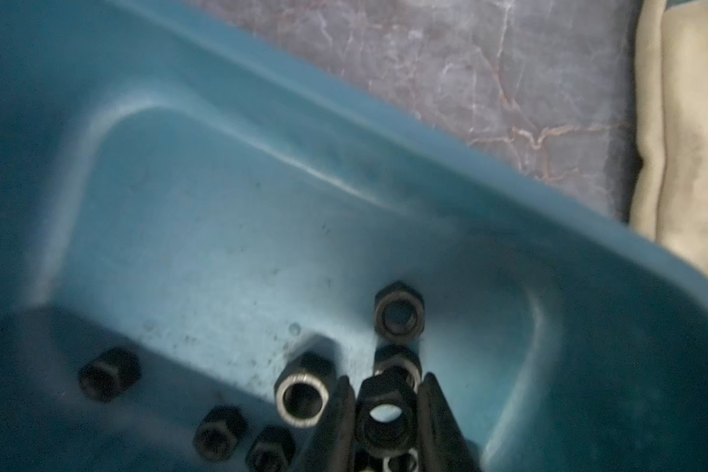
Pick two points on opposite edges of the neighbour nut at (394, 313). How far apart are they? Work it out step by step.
Physical size ~ 2.0 cm
Opposite edges: (374, 313), (424, 313)
Size in the image = 424 - 374 = 50 px
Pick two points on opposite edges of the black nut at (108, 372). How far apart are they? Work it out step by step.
Physical size ~ 1.7 cm
Opposite edges: (97, 357), (122, 392)
Size in the image = sqrt((122 - 97)**2 + (392 - 357)**2) = 43 px
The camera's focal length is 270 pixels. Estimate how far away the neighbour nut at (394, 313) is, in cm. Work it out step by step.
Distance from the camera = focal length * physical size / size in the image = 270 * 2.0 / 50 = 10.8 cm
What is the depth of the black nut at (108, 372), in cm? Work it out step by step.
Distance from the camera = focal length * physical size / size in the image = 270 * 1.7 / 43 = 10.7 cm
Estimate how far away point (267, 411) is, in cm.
12.5
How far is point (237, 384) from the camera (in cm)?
12.4
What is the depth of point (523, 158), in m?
0.116
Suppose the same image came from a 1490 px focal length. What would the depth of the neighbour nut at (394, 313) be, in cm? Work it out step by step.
Distance from the camera = focal length * physical size / size in the image = 1490 * 2.0 / 50 = 59.6 cm
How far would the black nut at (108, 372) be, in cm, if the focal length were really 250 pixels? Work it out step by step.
Distance from the camera = focal length * physical size / size in the image = 250 * 1.7 / 43 = 9.9 cm
